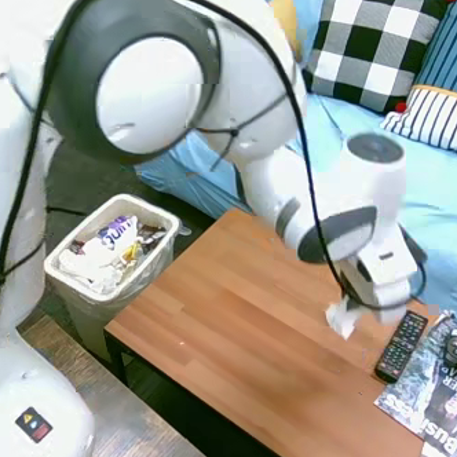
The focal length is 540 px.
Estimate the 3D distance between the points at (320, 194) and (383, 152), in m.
0.087
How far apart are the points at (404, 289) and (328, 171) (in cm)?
20.9
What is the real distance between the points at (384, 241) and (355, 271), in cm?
8.8
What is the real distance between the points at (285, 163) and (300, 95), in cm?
22.9
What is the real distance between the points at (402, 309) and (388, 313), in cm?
2.1
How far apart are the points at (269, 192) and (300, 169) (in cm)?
4.8
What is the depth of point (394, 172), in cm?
64.3
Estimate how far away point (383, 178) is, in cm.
64.1
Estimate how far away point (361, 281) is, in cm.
78.7
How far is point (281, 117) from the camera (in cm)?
45.6
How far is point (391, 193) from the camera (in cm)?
66.4
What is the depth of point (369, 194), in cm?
64.6
